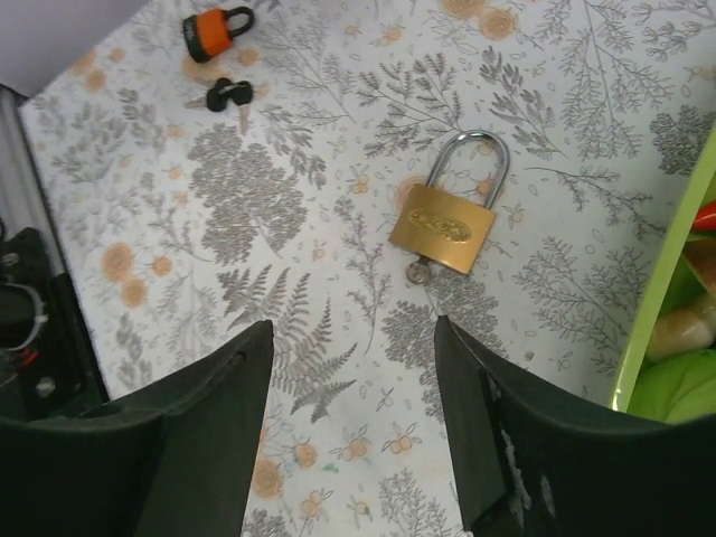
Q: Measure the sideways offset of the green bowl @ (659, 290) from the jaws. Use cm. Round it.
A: right 15 cm
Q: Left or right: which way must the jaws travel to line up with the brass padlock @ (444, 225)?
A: right
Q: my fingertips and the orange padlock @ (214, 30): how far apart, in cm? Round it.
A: 40 cm
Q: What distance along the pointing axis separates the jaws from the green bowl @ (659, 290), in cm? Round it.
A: 5 cm
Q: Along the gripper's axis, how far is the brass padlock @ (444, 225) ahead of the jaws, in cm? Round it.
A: 15 cm
